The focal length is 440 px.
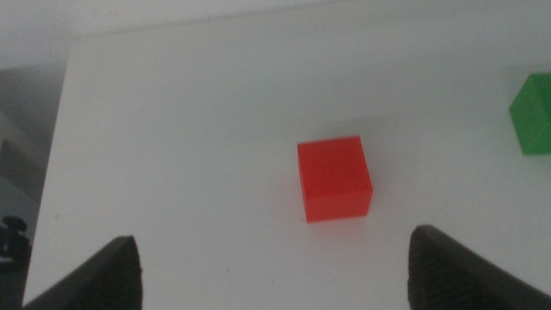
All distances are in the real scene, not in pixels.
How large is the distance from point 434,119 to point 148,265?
288 mm

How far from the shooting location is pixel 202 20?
52.4 centimetres

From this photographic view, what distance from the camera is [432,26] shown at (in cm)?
48.0

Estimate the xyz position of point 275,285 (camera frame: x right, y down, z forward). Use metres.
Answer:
(0.000, 0.103, 0.351)

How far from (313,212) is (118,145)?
212mm

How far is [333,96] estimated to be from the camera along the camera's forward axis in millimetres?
444

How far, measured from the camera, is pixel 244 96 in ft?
1.492

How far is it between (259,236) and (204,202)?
2.37 inches

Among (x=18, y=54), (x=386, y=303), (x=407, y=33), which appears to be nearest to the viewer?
(x=386, y=303)

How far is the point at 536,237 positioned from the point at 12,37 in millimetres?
576

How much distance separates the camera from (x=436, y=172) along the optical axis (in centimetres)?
38.9

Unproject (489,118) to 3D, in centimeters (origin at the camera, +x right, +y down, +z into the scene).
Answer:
(19.6, -3.4, 41.2)

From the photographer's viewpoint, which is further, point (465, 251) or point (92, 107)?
point (92, 107)

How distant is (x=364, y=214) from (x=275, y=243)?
0.079 metres

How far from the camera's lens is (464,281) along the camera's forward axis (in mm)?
90

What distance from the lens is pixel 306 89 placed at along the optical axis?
17.81 inches

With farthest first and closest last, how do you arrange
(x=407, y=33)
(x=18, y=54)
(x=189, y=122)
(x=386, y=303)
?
(x=18, y=54) → (x=407, y=33) → (x=189, y=122) → (x=386, y=303)

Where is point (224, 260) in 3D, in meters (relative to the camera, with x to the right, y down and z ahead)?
(-0.042, 0.087, 0.365)

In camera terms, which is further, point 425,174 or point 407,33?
point 407,33

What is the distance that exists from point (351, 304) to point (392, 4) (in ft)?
1.111

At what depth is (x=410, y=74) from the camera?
1.472ft

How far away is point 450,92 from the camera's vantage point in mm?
432

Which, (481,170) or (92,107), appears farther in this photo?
(92,107)
